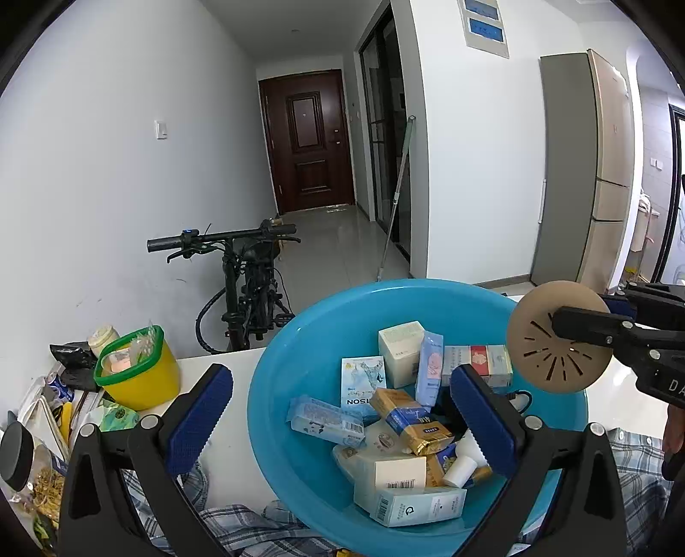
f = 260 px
- the spot at pixel (179, 438)/the light blue packet at (326, 420) farther from lens: The light blue packet at (326, 420).
- measured depth of the blue basin at (300, 343): 306 mm.
- farther from lens, the white table at (231, 450) or the spot at pixel (251, 231): The spot at pixel (251, 231).
- camera-to-spot at pixel (481, 492) distance: 170 mm.
